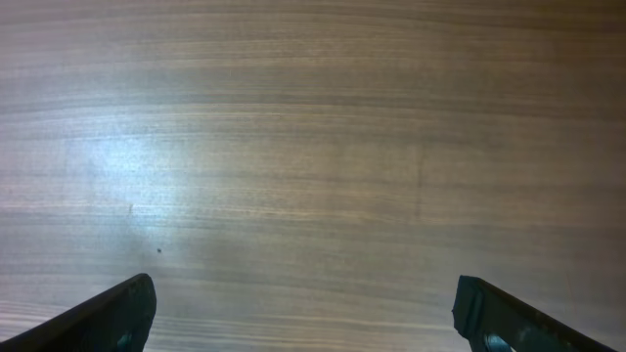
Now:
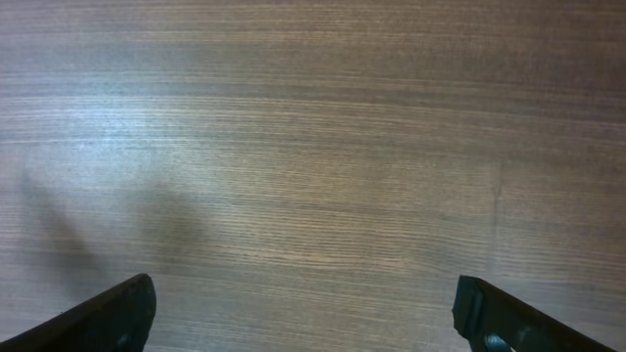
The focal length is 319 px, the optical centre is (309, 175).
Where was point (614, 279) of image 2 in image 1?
[500, 219]
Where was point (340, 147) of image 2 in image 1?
[312, 135]
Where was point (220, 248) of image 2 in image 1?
[229, 208]
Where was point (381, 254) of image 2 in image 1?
[342, 208]
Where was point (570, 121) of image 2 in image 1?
[469, 114]
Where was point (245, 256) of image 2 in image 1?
[247, 213]
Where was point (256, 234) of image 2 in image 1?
[255, 197]
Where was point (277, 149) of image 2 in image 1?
[268, 138]
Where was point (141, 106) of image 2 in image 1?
[172, 111]
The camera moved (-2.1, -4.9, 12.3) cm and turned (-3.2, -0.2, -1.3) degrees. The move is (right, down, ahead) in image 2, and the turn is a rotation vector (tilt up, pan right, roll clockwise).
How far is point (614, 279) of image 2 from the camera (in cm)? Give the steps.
Match in image 1: (500, 219)
Lens distortion: small
Corrected for the turn = (500, 219) rotated by (3.2, 0.2, 1.3) degrees = (499, 205)
Shift in x = 499 - 614 = -115 px
Pixels from centre = 499 - 309 = 190 px
Depth = (focal length * move right - pixels from centre * move ahead) / shift = (319 * (-2.1) - 190 * 12.3) / (-115) = (-669.9 - 2337) / (-115) = -3006.9 / (-115) = 26.1 cm
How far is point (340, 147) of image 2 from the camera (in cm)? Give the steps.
Match in image 1: (312, 135)
Lens distortion: small
Corrected for the turn = (312, 135) rotated by (3.2, 0.2, 1.3) degrees = (314, 117)
Shift in y = 117 - 147 = -30 px
Pixels from centre = 117 - 175 = -58 px
Depth = (focal length * move down - pixels from centre * move ahead) / shift = (319 * (-4.9) - (-58) * 12.3) / (-30) = (-1563.1 - (-713.4)) / (-30) = -849.7 / (-30) = 28.3 cm
